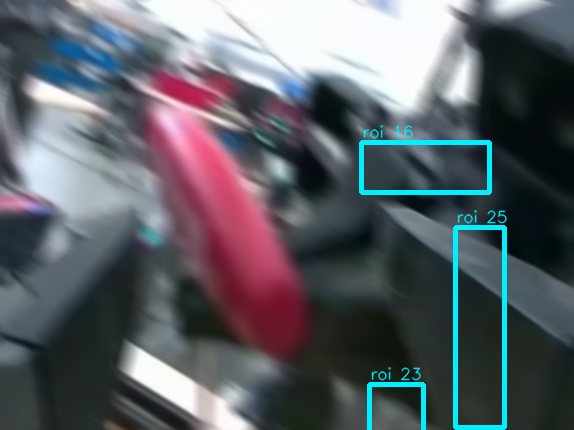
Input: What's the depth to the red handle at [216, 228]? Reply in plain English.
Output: The camera is separated from the red handle at [216, 228] by 115 mm.
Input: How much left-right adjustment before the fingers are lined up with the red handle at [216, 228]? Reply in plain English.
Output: Measured left/right from the fingertips, the red handle at [216, 228] sits 11 mm to the left.
